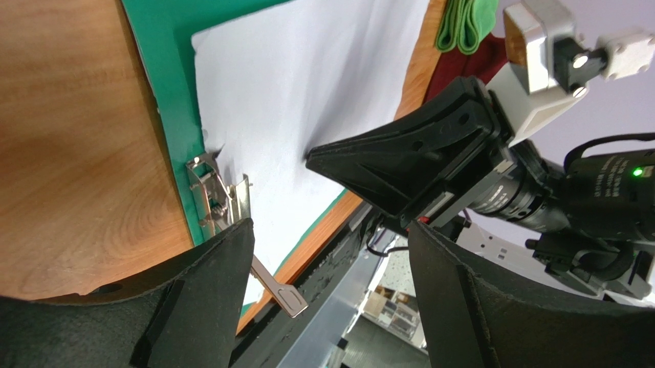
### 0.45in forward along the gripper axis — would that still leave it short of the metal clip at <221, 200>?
Yes

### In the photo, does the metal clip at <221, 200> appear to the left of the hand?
Yes

